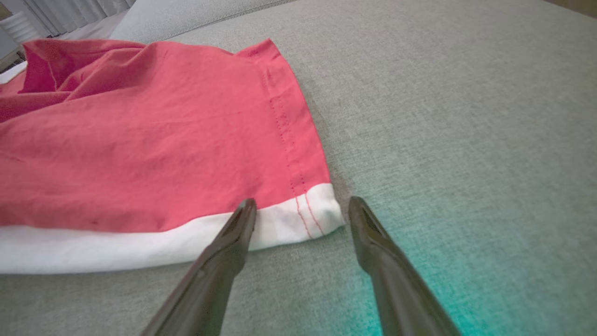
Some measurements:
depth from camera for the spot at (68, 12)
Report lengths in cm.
247 centimeters.
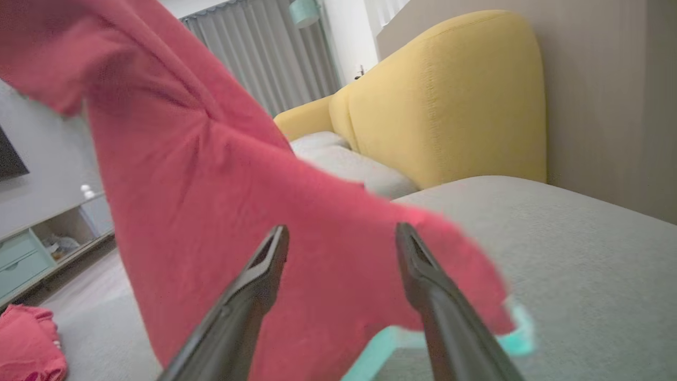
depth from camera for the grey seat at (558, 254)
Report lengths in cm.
26 centimeters.
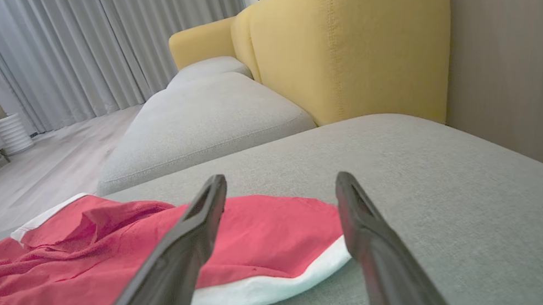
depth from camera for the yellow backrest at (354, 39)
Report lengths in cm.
55 centimeters.
